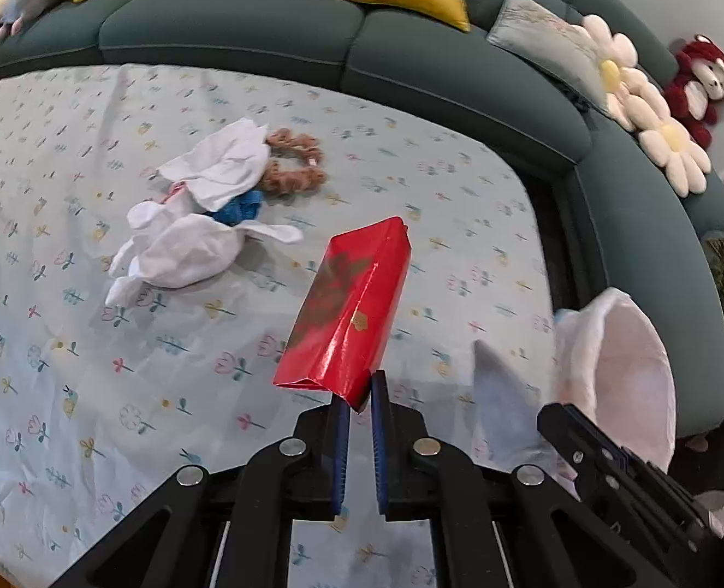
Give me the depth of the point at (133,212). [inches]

Approx. 6 in.

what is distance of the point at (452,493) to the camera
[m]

Approx. 0.06 m.

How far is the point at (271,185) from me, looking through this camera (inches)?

Approx. 10 in.

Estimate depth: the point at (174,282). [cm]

Approx. 20 cm.

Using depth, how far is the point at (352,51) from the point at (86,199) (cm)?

Approx. 66 cm.

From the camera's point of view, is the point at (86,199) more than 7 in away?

Yep.

